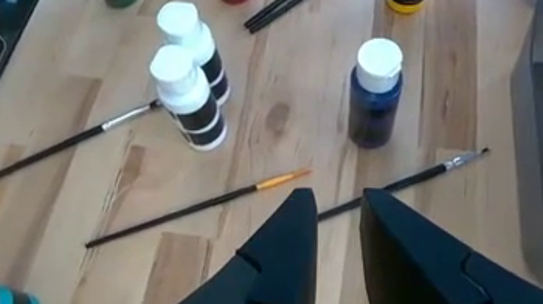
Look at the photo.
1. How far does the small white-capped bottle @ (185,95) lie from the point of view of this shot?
0.318 m
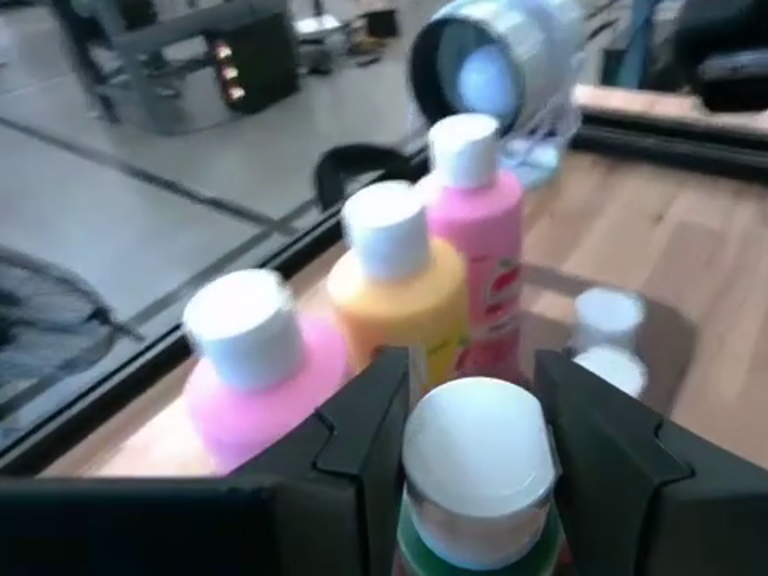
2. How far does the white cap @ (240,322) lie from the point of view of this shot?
0.130 m
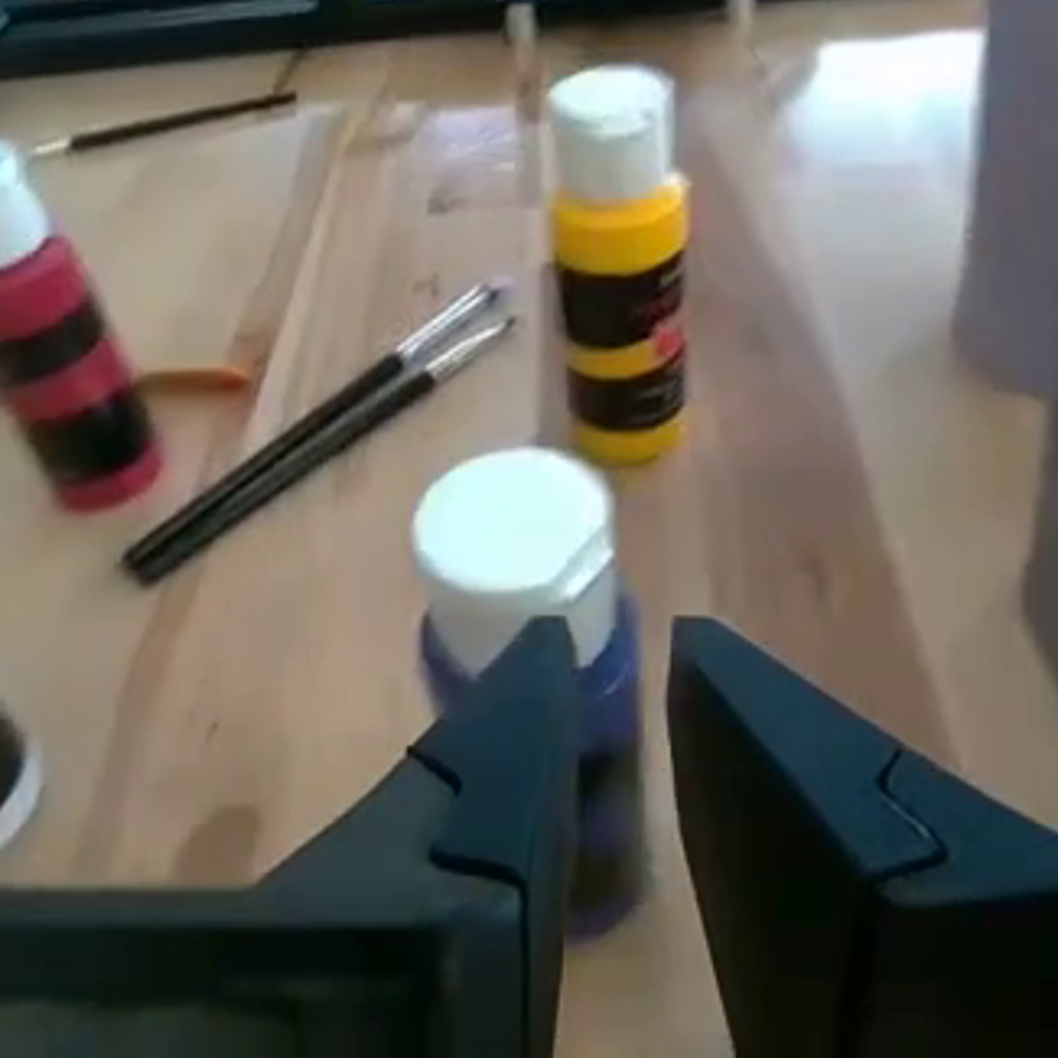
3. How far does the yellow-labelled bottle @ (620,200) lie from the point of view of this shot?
0.238 m
